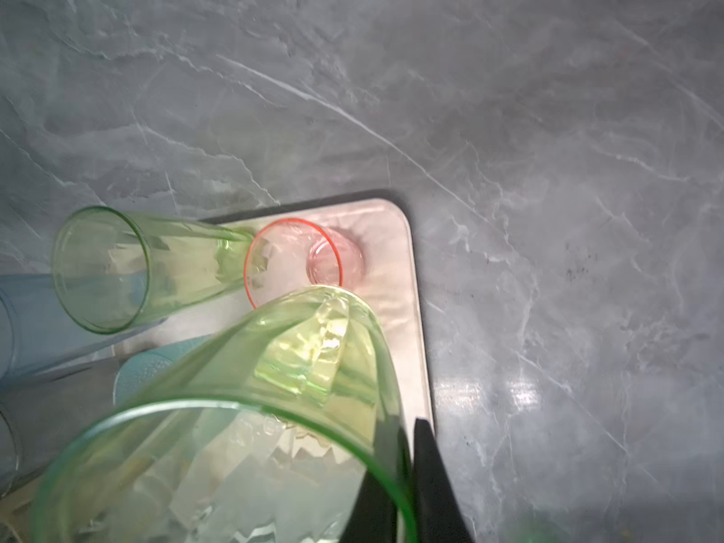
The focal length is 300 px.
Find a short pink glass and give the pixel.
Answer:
(324, 263)

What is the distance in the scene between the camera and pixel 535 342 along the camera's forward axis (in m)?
0.280

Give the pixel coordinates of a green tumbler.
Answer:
[278, 376]

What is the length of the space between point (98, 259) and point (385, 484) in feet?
0.938

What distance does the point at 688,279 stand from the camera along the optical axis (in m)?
0.236

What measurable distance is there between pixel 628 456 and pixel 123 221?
18.36 inches

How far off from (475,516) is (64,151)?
63.2 cm

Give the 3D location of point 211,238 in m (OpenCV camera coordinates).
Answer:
(-0.129, -0.028, 0.290)

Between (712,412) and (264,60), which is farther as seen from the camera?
(264,60)

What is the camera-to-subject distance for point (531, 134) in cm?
26.7

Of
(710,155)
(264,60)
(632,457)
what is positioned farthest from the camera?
(264,60)

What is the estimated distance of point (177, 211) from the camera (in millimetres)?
393

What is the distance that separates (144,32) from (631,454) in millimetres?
673

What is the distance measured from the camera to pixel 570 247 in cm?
26.4

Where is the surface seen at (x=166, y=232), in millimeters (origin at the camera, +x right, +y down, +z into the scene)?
(-141, -28, 246)

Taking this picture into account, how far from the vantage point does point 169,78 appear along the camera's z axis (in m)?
0.382

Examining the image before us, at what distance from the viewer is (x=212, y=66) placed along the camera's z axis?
0.364m

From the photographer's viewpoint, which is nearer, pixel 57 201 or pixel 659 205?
pixel 659 205

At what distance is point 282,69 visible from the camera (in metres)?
0.339

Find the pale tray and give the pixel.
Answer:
(411, 282)
